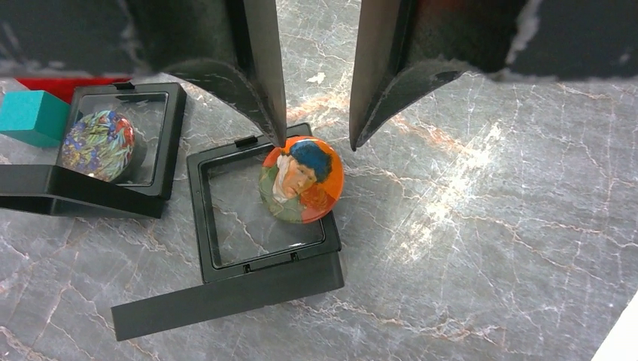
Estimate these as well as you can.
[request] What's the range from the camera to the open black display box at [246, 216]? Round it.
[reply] Depth: 17 cm.
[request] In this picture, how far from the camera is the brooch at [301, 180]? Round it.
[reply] Roughly 14 cm from the viewpoint.
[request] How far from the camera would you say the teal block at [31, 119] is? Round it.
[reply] 18 cm.
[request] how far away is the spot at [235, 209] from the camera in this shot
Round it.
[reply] The depth is 17 cm.
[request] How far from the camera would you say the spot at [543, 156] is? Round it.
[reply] Roughly 16 cm.
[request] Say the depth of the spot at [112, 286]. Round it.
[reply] It's roughly 17 cm from the lens.
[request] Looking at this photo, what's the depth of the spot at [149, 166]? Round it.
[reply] That's 18 cm.
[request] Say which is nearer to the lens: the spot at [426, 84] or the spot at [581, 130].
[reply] The spot at [426, 84] is closest.
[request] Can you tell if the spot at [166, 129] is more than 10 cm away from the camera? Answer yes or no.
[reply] Yes.
